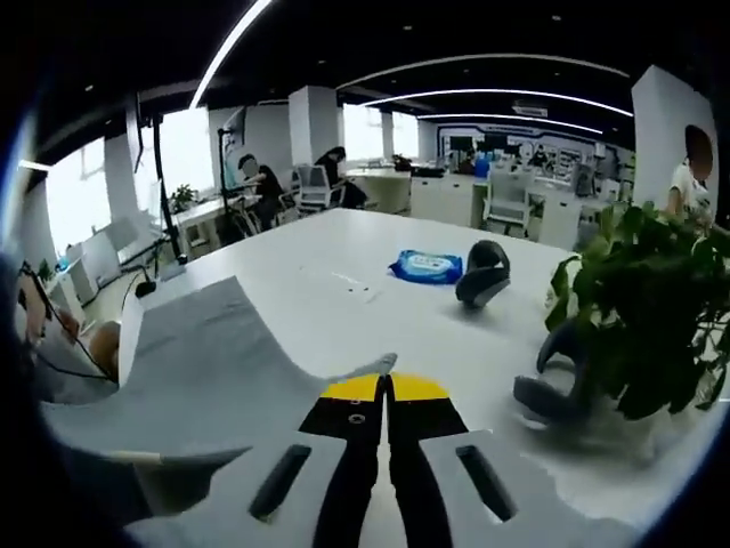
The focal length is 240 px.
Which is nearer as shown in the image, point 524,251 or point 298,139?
point 524,251

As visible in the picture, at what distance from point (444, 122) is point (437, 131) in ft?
1.22

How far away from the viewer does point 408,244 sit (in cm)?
79.6

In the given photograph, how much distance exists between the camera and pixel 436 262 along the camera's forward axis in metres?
0.61

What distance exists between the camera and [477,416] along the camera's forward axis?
25.4 centimetres

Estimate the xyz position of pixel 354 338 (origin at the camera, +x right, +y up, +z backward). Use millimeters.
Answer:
(-42, -127, -412)

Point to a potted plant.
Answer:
[645, 314]

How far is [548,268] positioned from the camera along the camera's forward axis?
587 mm

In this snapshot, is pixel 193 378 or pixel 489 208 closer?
pixel 193 378

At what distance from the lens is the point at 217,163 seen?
3.56 metres

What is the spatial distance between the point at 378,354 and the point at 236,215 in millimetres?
2448

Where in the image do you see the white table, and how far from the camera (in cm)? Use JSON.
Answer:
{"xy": [376, 308], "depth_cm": 48.9}

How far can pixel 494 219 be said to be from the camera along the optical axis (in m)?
2.33

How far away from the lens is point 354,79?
3.67 meters

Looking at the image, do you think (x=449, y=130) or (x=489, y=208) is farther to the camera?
(x=449, y=130)

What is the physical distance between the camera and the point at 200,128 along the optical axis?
302.6cm

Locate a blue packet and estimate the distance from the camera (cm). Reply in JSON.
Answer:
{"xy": [426, 267], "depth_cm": 58.8}

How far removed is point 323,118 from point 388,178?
2.25 m

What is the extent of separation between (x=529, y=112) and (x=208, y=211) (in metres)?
6.86

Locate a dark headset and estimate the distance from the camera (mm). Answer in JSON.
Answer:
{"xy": [484, 274], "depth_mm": 403}

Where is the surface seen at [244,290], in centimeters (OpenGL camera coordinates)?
(-35.2, -6.4, -56.7)
